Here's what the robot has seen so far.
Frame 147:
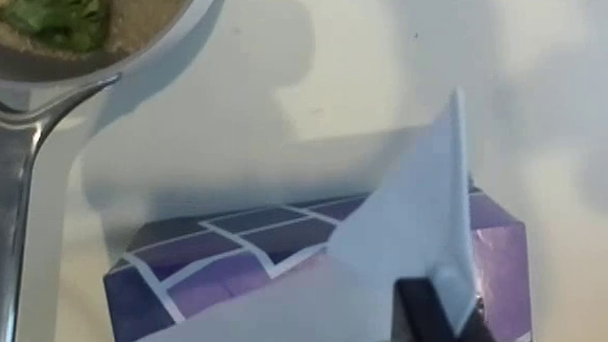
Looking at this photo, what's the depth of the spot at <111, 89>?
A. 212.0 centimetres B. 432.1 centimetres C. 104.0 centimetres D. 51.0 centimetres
D
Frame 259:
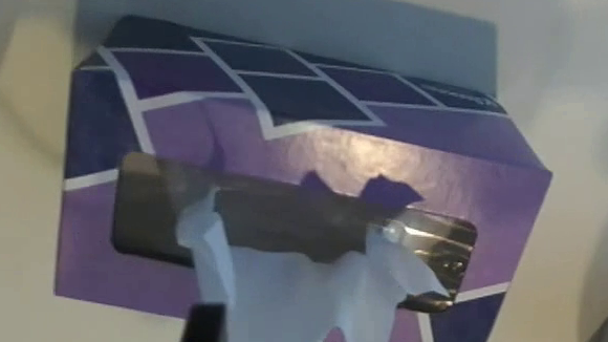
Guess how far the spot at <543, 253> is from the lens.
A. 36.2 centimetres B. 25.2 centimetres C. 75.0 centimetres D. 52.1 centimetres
D
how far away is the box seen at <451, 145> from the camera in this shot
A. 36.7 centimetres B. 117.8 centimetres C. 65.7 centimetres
A
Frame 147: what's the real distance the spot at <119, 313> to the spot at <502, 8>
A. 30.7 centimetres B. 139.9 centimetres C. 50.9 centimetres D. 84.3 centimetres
A
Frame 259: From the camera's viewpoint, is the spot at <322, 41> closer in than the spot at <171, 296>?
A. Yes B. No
B
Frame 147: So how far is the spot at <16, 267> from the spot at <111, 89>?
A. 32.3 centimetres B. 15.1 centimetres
B
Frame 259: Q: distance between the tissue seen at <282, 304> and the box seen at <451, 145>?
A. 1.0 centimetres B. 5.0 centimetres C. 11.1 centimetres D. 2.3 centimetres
C
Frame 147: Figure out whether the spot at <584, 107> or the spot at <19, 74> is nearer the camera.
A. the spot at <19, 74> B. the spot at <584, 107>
A
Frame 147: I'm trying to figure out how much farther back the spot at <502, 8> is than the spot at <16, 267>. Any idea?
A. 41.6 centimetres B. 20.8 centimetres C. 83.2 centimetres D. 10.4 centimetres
D
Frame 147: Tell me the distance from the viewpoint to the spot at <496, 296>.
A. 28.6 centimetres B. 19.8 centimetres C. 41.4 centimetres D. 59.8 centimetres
C
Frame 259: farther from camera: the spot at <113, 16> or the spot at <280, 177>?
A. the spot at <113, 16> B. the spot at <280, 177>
A
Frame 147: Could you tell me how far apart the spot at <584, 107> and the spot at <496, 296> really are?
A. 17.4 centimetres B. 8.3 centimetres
A
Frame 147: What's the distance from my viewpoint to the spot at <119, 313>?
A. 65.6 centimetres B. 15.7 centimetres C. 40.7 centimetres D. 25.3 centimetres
C
